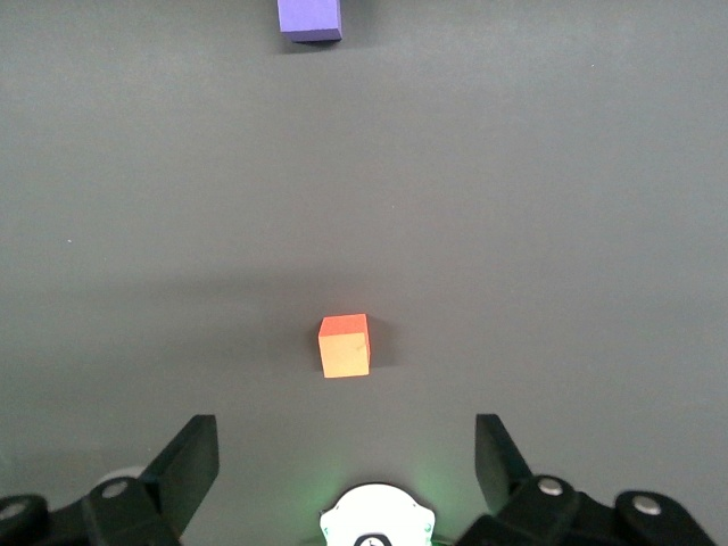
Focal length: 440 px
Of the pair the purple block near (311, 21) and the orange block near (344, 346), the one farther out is the orange block.
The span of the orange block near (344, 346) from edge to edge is 66 mm.
